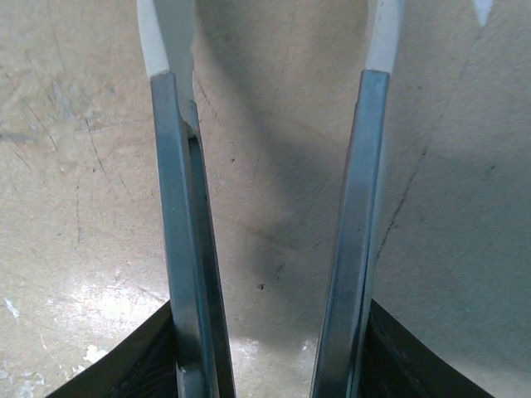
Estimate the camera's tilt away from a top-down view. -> 3°
